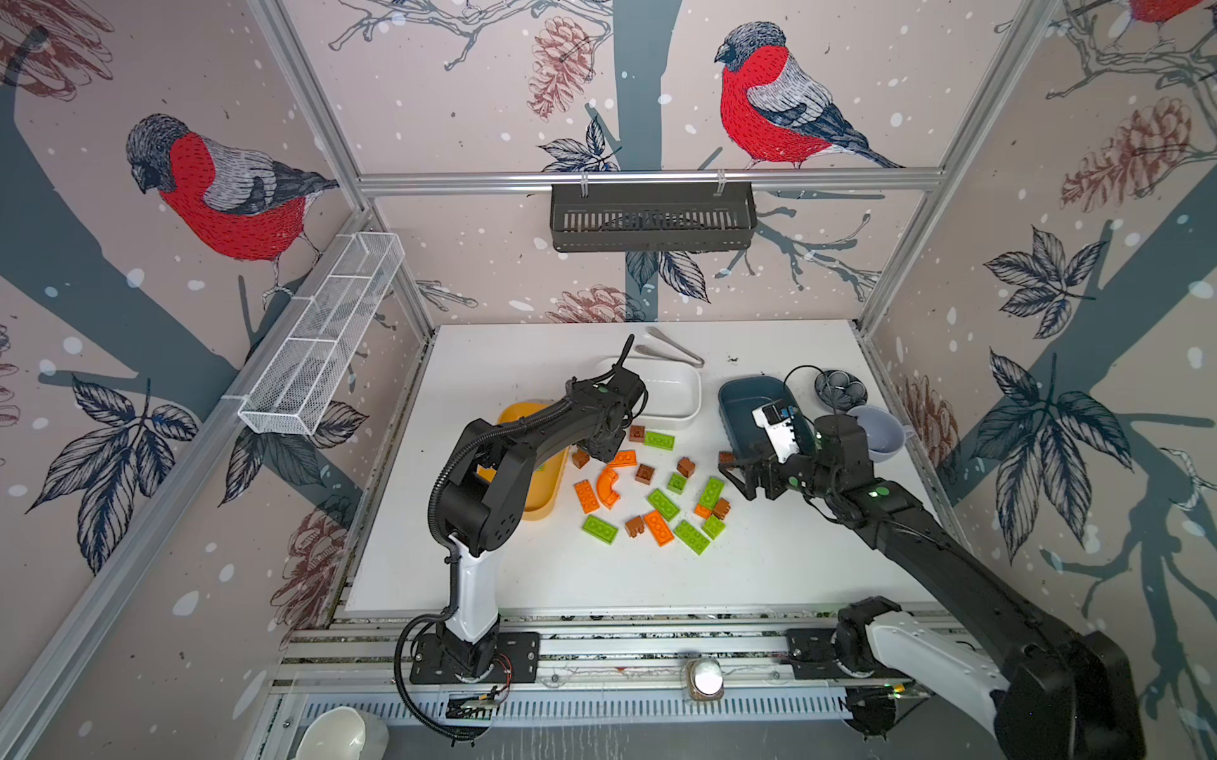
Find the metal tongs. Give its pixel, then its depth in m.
(665, 346), 1.214 m
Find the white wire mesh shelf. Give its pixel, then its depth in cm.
(320, 332), 80.6 cm
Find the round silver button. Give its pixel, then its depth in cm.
(705, 676), 63.5 cm
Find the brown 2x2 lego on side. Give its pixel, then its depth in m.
(684, 467), 0.951 m
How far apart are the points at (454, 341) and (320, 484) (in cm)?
49.0
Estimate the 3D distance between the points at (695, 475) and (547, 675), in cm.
44.0
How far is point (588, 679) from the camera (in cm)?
72.6
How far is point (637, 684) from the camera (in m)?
0.72
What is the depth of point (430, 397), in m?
1.11
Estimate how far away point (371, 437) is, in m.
1.03
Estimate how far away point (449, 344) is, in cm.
123.2
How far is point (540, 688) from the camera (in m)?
0.73
